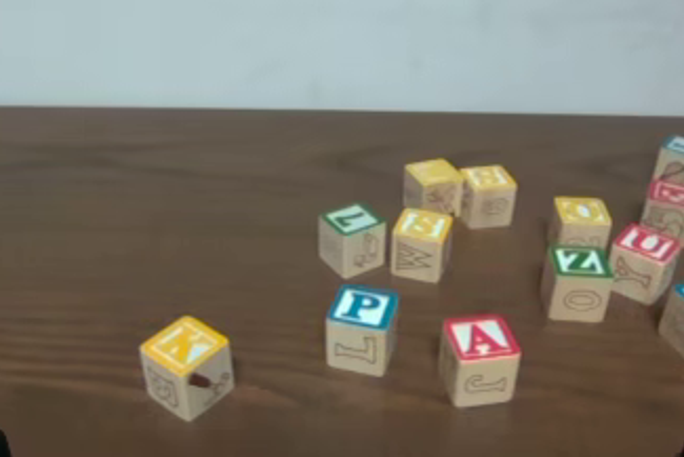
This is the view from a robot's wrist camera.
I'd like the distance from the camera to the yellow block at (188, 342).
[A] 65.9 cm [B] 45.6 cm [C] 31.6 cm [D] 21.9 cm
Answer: C
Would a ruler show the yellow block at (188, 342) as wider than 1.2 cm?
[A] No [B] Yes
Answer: B
